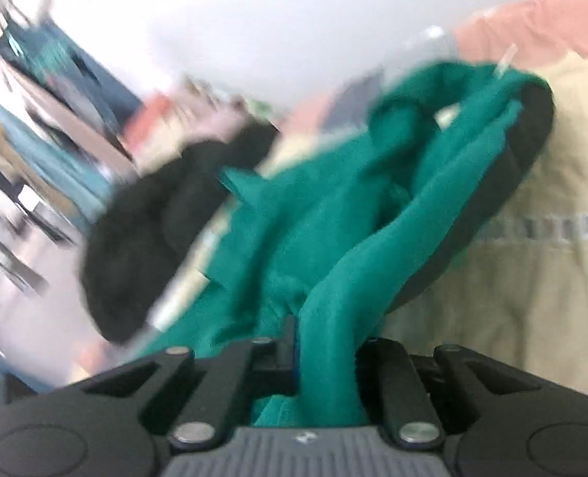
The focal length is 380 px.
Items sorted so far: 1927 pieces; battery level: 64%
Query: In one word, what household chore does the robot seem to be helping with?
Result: Laundry
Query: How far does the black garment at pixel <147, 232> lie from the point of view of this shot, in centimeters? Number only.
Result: 83
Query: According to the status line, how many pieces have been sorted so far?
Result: So far, 1927 pieces have been sorted.
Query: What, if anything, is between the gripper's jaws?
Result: A piece of green fabric
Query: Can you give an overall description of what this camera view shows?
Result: A dark gripper at the bottom of the view holds a piece of cloth that stretches up and to the right. Behind it is a blurry, light-coloured surface with a patterned area, and a dark, soft-looking item lies to the left. The far left has blurry blue and grey shapes.
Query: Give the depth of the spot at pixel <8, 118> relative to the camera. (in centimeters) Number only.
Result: 128
